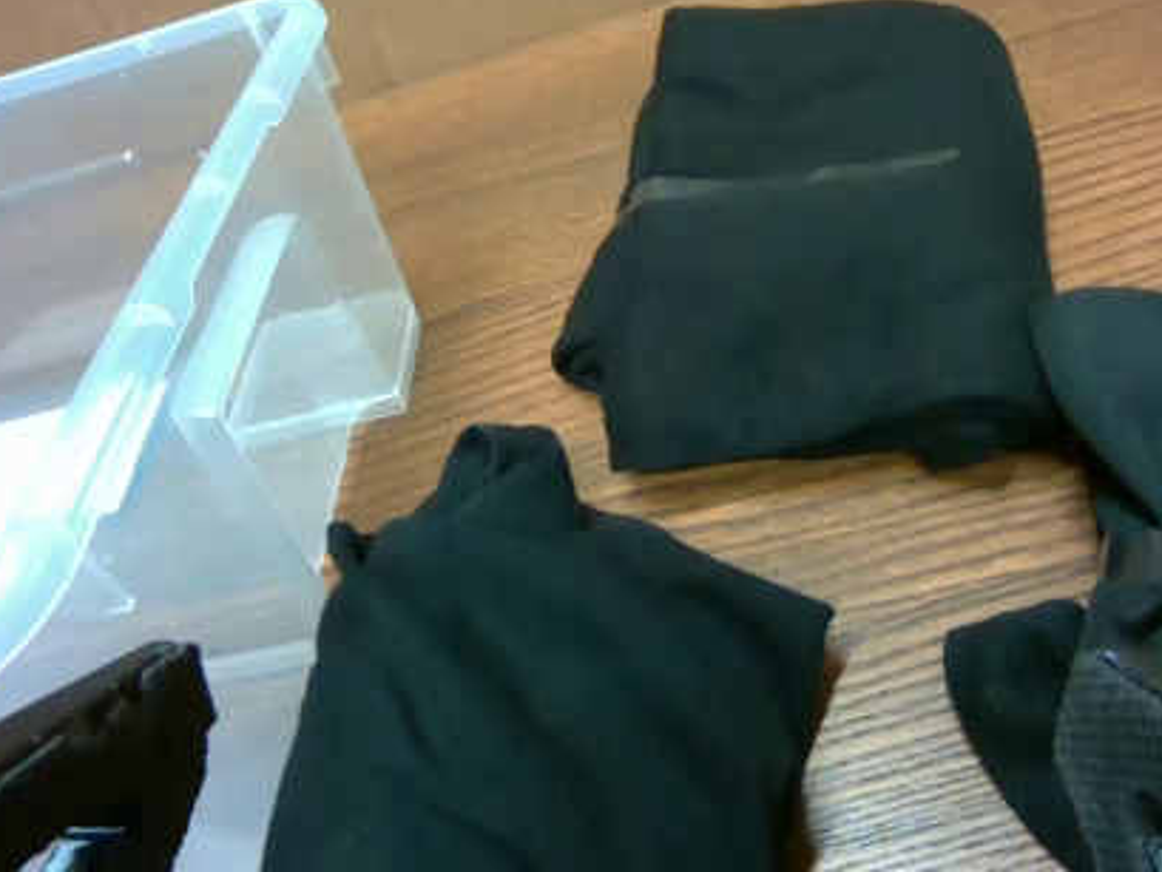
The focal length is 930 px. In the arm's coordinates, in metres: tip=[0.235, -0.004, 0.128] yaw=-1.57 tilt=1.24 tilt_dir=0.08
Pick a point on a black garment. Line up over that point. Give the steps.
Black garment: at (563, 702)
Spot straight below the gripper: below the image
Gap right in the image ≈ -0.041 m
Gap up in the image ≈ 0.050 m
Image right, in the arm's axes = (cos(yaw), sin(yaw)) = (cos(-1.57), sin(-1.57)) = (0.001, -1.000)
Image up, in the arm's axes = (-sin(yaw), cos(yaw)) = (1.000, 0.001)
Move = gap right × image right + gap up × image up = -0.041 × (0.001, -1.000) + 0.050 × (1.000, 0.001) = (0.050, 0.041) m
Goal = tip + move = (0.235, -0.004) + (0.050, 0.041) = (0.285, 0.037) m
Length of the move = √(0.050² + 0.041²) = 0.065 m
Lined up to begin with (within 0.02 m)? 0.065 ≥ 0.02, so no
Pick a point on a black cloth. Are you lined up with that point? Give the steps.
Black cloth: at (816, 276)
Spot straight below the gripper: below the image
Gap right in the image ≈ 0.033 m
Gap up in the image ≈ 0.188 m
Image right, in the arm's axes = (cos(yaw), sin(yaw)) = (cos(-1.57), sin(-1.57)) = (0.001, -1.000)
Image up, in the arm's axes = (-sin(yaw), cos(yaw)) = (1.000, 0.001)
Move = gap right × image right + gap up × image up = 0.033 × (0.001, -1.000) + 0.188 × (1.000, 0.001) = (0.188, -0.033) m
Goal = tip + move = (0.235, -0.004) + (0.188, -0.033) = (0.423, -0.037) m
Length of the move = √(0.188² + (-0.033)²) = 0.191 m
Lined up (within 0.02 m)? 0.191 ≥ 0.02, so no
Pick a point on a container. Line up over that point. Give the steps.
Container: at (78, 328)
Spot straight below the gripper: below the image
Gap right in the image ≈ -0.286 m
Gap up in the image ≈ 0.259 m
Image right, in the arm's axes = (cos(yaw), sin(yaw)) = (cos(-1.57), sin(-1.57)) = (0.001, -1.000)
Image up, in the arm's axes = (-sin(yaw), cos(yaw)) = (1.000, 0.001)
Move = gap right × image right + gap up × image up = -0.286 × (0.001, -1.000) + 0.259 × (1.000, 0.001) = (0.259, 0.286) m
Goal = tip + move = (0.235, -0.004) + (0.259, 0.286) = (0.494, 0.282) m
Length of the move = √(0.259² + 0.286²) = 0.386 m
Lined up to begin with (within 0.02 m)? 0.386 ≥ 0.02, so no
